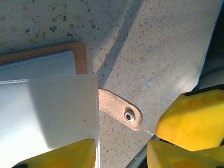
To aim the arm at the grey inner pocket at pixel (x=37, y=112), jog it 5.0 centimetres left and 1.4 centimetres up.
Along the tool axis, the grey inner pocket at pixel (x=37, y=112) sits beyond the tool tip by 1.3 centimetres.
